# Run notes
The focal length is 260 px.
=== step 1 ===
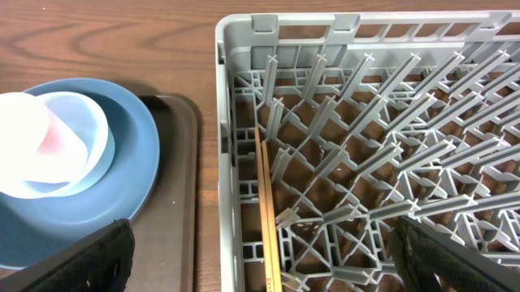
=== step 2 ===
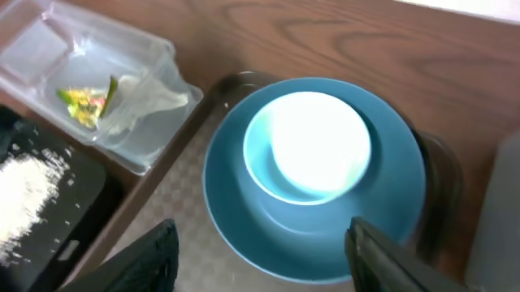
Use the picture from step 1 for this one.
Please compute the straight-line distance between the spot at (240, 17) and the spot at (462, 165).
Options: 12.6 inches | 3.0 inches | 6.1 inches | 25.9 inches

12.6 inches

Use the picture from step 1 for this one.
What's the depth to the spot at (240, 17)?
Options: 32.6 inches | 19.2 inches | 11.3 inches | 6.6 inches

11.3 inches

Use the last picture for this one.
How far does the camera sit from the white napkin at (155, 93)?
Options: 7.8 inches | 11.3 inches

11.3 inches

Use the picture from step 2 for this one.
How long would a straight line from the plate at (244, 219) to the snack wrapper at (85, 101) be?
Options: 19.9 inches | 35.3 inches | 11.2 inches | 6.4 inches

11.2 inches

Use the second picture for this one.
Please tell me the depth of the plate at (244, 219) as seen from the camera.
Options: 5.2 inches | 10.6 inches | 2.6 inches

10.6 inches

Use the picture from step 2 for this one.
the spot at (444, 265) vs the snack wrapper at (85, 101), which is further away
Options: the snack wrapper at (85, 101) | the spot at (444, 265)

the snack wrapper at (85, 101)

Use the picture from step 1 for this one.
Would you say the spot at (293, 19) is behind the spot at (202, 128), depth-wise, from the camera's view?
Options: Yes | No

No

